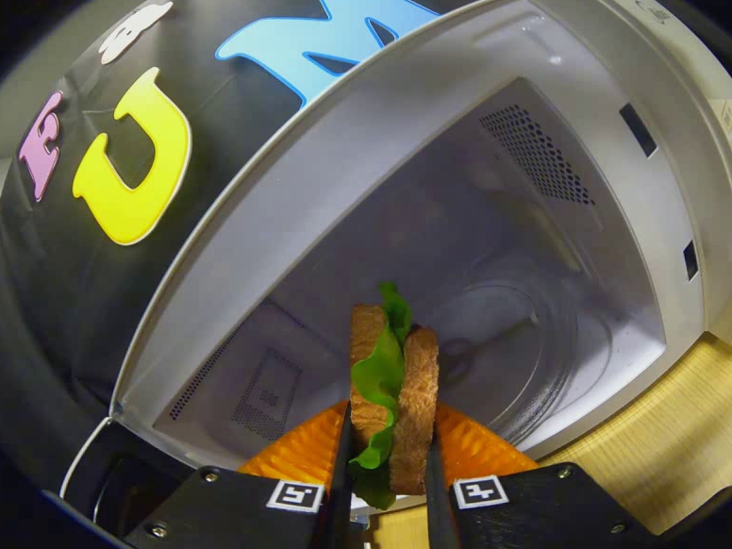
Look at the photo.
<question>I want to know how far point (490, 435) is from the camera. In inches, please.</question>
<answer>approx. 3.7 in</answer>
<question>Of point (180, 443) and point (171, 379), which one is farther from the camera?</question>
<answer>point (180, 443)</answer>
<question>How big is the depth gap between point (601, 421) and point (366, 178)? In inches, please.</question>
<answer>approx. 1.9 in</answer>
